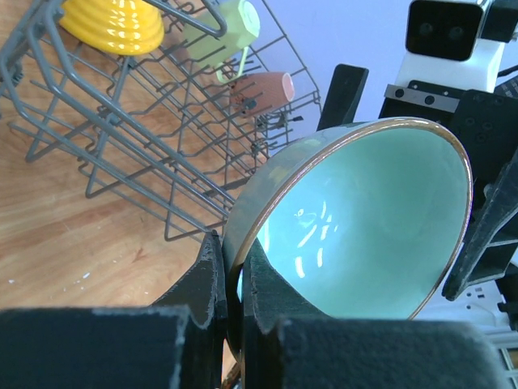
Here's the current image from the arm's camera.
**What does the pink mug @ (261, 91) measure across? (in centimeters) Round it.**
Probably around 7 cm.

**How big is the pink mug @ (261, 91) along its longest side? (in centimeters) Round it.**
around 11 cm

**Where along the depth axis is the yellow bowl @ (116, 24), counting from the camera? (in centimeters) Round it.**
The yellow bowl @ (116, 24) sits about 37 cm away.

